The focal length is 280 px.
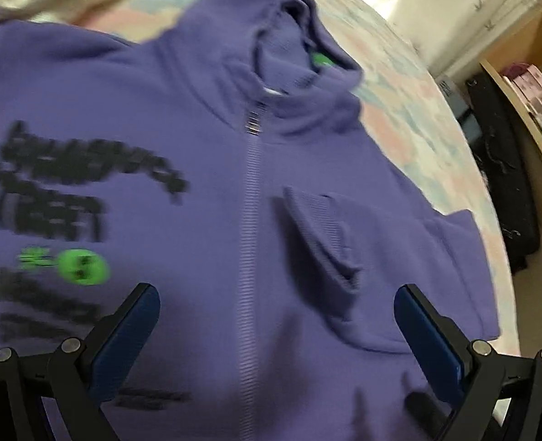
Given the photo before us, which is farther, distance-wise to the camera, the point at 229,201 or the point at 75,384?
the point at 229,201

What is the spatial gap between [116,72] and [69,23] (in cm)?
9.7

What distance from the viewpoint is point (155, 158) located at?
16.8 centimetres

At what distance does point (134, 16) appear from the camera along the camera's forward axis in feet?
0.707

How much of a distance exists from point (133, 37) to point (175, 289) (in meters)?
0.238

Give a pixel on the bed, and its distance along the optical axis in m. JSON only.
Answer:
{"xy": [412, 117], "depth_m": 0.460}

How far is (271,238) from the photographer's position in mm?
189

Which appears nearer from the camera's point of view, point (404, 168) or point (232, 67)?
point (232, 67)

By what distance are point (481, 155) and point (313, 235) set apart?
3.472 feet

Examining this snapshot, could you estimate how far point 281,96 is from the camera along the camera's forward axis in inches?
9.33

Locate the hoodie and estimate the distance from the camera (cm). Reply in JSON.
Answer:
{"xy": [184, 126], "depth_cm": 18.8}

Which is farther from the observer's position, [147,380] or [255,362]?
[255,362]

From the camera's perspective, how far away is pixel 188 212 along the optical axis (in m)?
0.166

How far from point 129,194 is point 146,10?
0.790ft

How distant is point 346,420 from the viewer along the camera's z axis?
0.154m

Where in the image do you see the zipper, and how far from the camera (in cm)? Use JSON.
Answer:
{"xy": [250, 217], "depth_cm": 18.8}

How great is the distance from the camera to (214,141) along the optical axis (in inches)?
7.77

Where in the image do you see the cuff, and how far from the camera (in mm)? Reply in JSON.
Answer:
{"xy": [321, 235], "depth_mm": 184}

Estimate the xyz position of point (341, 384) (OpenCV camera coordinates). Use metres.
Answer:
(0.048, 0.114, 0.166)

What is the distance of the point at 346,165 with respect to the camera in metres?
0.268

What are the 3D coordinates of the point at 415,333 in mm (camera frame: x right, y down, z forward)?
(52, 41, 86)
